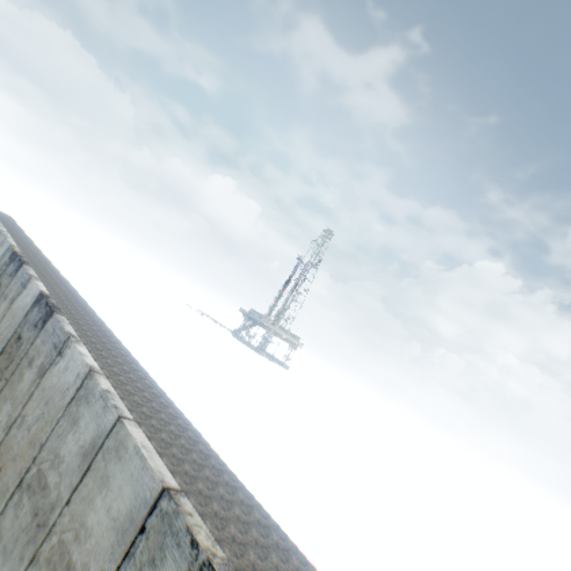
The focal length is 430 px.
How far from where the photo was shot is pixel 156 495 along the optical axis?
3.86 meters

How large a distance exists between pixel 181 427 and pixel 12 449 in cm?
1345

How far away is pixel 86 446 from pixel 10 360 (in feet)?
13.0

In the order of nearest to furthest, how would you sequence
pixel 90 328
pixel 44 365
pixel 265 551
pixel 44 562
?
pixel 44 562 < pixel 44 365 < pixel 265 551 < pixel 90 328

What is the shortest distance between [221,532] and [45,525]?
8961 mm

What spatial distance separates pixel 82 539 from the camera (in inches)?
166

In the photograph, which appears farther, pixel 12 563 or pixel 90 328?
pixel 90 328

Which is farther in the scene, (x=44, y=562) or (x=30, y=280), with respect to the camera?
(x=30, y=280)

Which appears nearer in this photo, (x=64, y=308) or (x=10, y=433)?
(x=10, y=433)

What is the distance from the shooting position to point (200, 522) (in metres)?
3.65

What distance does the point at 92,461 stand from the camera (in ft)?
15.3

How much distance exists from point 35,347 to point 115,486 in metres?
3.98

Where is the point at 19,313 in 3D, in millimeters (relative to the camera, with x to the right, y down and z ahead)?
(-5484, 560, 8495)

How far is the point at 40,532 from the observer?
4678 mm

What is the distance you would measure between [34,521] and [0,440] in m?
2.13

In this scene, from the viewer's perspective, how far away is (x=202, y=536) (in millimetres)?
3481

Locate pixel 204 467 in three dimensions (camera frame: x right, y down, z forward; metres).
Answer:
(-3.10, 6.61, 16.24)

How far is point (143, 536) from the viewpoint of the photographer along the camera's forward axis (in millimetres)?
3741

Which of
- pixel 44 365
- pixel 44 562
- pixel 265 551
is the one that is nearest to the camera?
pixel 44 562

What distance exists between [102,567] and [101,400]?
1.76 metres

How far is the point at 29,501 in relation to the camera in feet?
16.7

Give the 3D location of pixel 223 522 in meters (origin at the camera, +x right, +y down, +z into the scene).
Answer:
(-1.92, 6.89, 13.10)

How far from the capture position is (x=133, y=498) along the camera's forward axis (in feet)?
13.2
